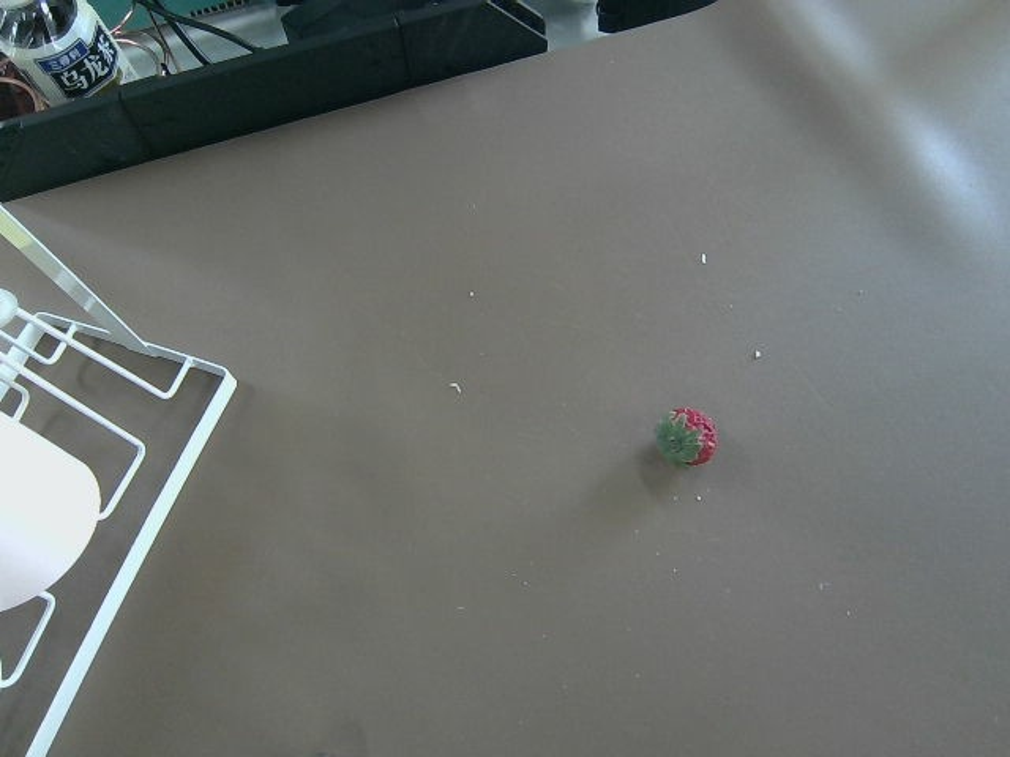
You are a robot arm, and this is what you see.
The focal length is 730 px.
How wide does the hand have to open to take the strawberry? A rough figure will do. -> 3 cm.
